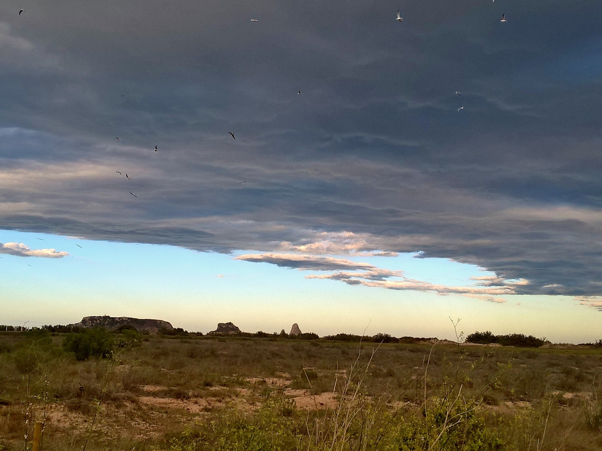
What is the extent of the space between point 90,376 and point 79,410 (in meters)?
5.65

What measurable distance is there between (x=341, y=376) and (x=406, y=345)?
111ft

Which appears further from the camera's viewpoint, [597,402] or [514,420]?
[597,402]

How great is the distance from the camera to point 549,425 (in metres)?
11.7

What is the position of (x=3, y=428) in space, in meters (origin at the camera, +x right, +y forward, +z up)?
(-7.68, 14.03, -5.27)

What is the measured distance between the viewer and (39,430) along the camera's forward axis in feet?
22.7

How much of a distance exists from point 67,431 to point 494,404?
39.5ft

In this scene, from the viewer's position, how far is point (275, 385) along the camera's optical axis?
21806 millimetres

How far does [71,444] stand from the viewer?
10.3 metres

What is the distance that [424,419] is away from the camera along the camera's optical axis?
22.5 ft

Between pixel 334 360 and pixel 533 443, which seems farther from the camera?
pixel 334 360

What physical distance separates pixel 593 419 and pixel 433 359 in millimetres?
23687

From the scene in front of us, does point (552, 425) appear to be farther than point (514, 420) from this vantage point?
Yes

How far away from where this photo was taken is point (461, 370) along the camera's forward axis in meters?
6.47

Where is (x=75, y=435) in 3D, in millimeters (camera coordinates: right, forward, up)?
(-5141, 12448, -4805)

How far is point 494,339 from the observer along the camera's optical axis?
61.2 meters

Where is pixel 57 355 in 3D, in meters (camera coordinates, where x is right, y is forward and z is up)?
(-11.96, 26.88, -6.45)

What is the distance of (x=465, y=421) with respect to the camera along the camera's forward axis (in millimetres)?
6077

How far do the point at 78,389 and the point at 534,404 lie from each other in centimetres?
1453

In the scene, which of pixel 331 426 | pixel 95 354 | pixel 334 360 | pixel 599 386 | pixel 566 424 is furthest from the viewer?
pixel 334 360

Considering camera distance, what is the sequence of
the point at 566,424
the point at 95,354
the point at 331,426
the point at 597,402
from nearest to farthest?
1. the point at 331,426
2. the point at 566,424
3. the point at 597,402
4. the point at 95,354

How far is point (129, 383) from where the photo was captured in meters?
20.7

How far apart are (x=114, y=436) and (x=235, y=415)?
6209 millimetres
